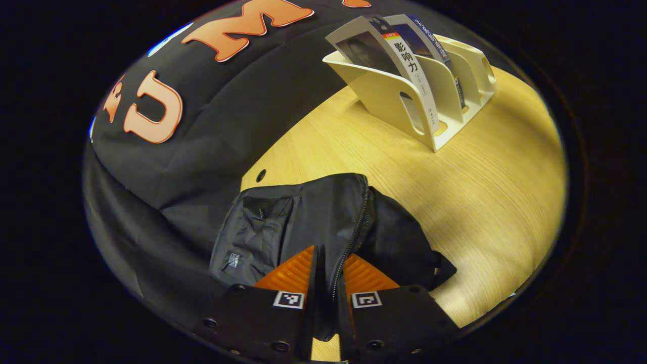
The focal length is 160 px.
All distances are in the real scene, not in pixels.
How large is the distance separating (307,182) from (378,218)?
17.3 centimetres

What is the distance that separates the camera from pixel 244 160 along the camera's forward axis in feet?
2.07

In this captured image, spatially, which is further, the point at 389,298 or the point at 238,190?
the point at 238,190

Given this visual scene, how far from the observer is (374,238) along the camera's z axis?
0.16 metres

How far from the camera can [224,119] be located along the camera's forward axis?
0.46 metres

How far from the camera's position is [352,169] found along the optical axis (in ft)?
1.00

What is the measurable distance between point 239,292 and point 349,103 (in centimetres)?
53.6

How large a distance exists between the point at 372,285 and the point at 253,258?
0.808 ft

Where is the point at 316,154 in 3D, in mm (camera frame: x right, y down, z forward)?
(-16, -94, 407)

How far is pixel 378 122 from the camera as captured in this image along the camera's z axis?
1.062 ft

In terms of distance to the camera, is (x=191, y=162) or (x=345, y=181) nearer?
(x=345, y=181)

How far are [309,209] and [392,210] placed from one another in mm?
136

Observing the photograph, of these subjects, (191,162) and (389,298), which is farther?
(191,162)

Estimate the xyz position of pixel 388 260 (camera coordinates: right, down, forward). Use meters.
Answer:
(0.068, 0.086, 0.141)

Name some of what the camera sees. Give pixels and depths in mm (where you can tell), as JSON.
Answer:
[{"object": "zipper", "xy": [338, 268]}, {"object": "table", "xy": [480, 202]}, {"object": "black bag", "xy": [303, 222], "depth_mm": 255}, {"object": "grey book", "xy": [389, 55]}, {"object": "white rack", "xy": [404, 96], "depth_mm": 176}, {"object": "blue book", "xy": [429, 50]}]

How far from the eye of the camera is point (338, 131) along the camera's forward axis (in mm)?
399

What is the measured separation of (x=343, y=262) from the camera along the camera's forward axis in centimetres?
11.1

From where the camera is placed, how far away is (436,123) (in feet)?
0.68
